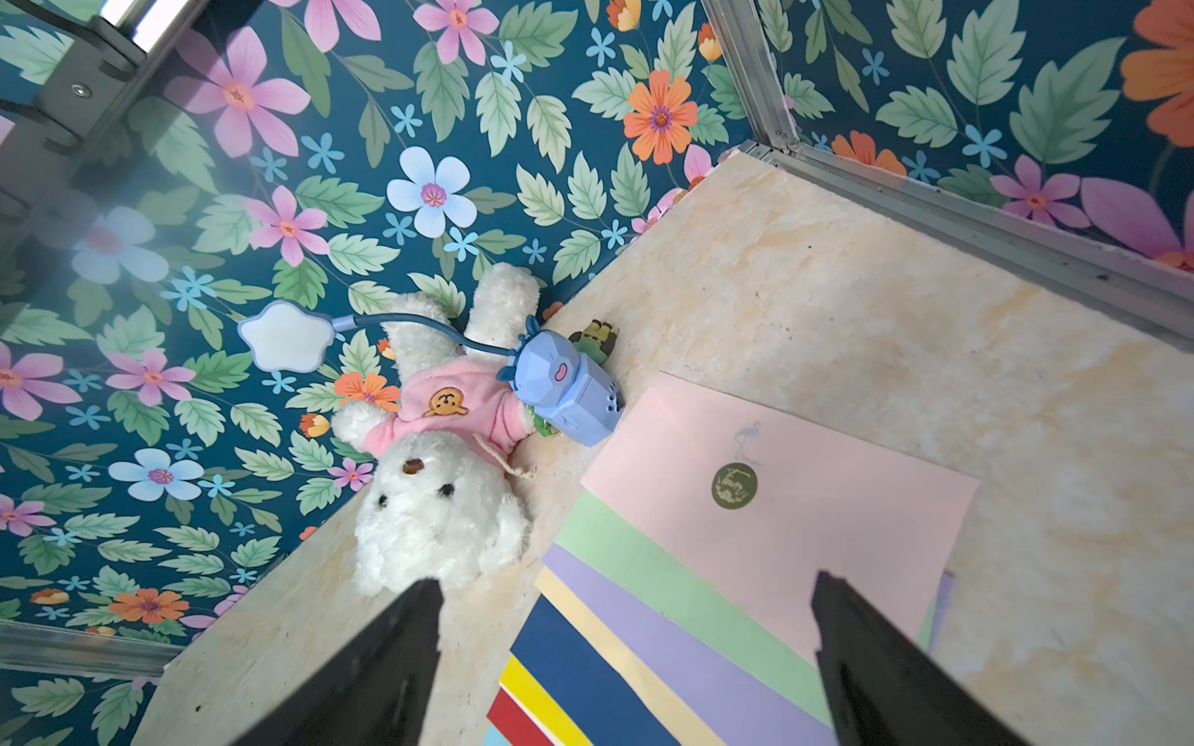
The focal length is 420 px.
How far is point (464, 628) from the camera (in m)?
0.340
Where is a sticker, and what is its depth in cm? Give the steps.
Location: (735, 480)
Opposite edges: (711, 486), (757, 486)
Apparent size = 757 - 711 = 46 px
Actual size ≈ 2.9 cm
Distance = focal length * actual size / apparent size = 420 * 2.9 / 46 = 26.5 cm
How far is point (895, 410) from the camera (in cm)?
23.8
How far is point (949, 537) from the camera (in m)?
0.195
